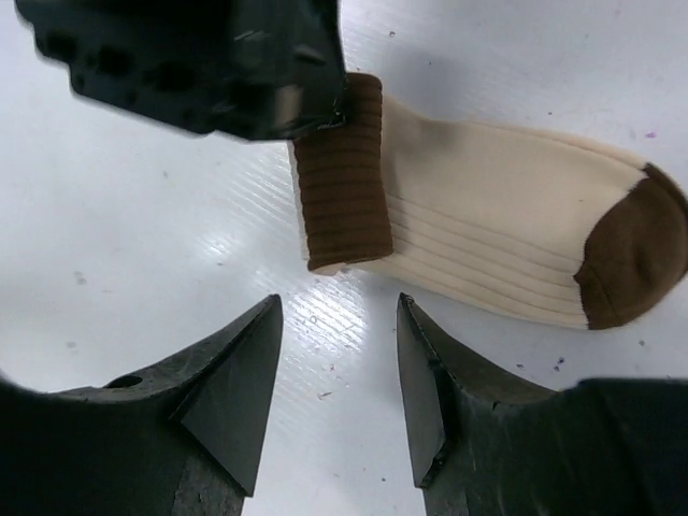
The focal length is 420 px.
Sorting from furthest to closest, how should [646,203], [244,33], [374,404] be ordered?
[374,404]
[646,203]
[244,33]

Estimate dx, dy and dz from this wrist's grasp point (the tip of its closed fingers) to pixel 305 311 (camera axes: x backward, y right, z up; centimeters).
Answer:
(-6.4, -1.8, -0.9)

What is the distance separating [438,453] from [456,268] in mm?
128

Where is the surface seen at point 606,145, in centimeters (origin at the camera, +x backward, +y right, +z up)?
(-17.8, 10.8, 4.7)

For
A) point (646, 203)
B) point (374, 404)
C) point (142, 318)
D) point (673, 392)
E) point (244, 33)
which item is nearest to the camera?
point (673, 392)

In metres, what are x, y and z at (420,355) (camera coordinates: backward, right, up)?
(-0.094, 0.015, -0.022)

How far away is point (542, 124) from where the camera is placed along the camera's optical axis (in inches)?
7.28

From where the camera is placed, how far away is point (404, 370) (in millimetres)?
128

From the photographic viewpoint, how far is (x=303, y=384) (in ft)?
0.70

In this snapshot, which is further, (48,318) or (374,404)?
(48,318)

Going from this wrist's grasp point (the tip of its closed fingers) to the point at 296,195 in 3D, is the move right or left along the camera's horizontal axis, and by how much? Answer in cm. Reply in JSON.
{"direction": "left", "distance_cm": 2.2}

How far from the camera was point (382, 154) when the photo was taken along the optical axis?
0.669 feet

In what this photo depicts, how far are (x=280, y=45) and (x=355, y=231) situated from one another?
3.69 inches

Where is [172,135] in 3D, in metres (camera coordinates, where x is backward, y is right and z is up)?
(-0.237, -0.102, 0.068)

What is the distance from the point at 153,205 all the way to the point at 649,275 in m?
0.24

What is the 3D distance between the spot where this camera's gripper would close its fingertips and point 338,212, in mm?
46

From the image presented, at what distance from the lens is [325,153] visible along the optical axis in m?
0.17

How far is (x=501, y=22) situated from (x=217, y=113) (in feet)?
0.51

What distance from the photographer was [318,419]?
209 mm

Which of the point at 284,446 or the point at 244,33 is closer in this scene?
the point at 244,33

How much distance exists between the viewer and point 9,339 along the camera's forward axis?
267mm

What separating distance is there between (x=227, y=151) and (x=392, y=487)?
0.621ft

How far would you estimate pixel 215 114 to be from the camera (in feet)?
0.31

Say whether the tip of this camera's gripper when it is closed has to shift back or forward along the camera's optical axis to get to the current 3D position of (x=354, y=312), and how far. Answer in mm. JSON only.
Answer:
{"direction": "forward", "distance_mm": 57}

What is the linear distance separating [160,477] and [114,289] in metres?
0.21

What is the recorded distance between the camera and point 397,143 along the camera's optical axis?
0.664 feet

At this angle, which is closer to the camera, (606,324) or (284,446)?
(606,324)
